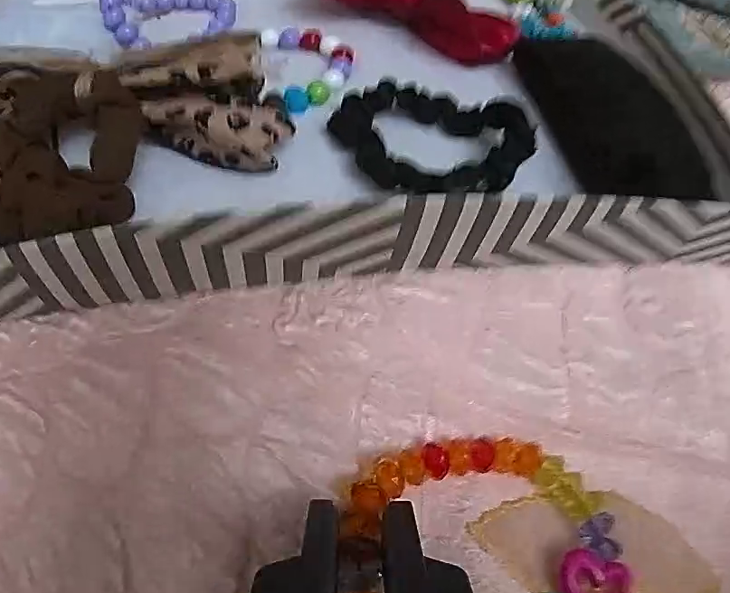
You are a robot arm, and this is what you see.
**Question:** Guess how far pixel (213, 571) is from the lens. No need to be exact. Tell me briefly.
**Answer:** About 11 centimetres from the camera.

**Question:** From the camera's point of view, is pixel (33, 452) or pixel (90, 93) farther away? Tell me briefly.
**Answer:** I think pixel (90, 93).

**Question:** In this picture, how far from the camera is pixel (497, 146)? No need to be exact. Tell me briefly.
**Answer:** Depth: 19 centimetres.

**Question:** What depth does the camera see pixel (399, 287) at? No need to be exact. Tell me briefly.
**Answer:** Its depth is about 16 centimetres.

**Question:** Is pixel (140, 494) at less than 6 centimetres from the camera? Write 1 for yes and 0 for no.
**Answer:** 0

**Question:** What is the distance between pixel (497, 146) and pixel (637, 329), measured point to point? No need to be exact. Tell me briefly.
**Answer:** I get 8 centimetres.

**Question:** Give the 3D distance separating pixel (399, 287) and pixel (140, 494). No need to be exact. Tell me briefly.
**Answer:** The distance is about 9 centimetres.

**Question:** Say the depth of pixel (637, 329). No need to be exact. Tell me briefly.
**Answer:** About 17 centimetres.

